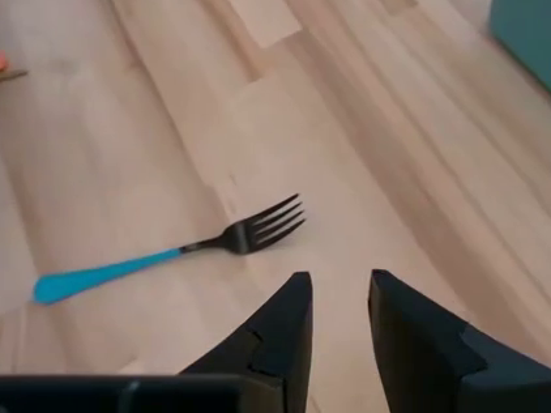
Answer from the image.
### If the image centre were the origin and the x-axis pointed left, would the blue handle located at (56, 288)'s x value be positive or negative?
positive

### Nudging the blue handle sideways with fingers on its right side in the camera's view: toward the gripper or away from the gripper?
away from the gripper

